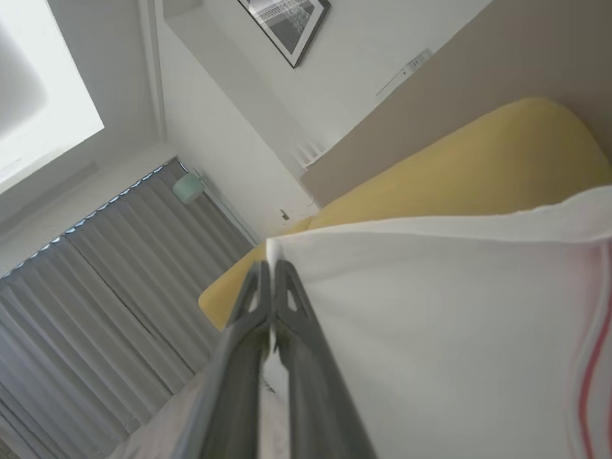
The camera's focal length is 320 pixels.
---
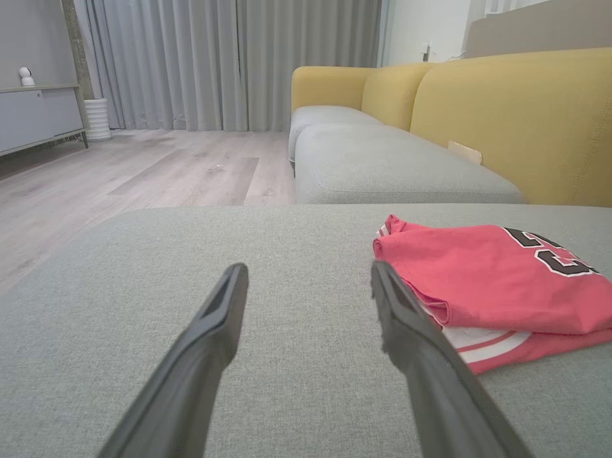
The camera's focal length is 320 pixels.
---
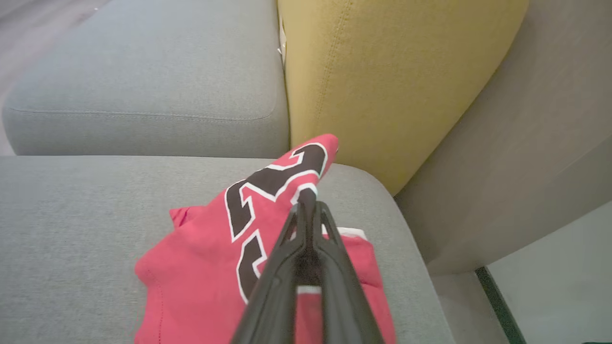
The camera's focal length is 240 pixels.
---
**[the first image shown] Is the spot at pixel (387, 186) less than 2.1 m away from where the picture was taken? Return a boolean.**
true

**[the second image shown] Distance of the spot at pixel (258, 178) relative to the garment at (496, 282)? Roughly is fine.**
about 1.8 m

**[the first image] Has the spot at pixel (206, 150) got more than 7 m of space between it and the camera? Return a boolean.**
false

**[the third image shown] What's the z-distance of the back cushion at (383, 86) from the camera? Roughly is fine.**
about 0.3 m

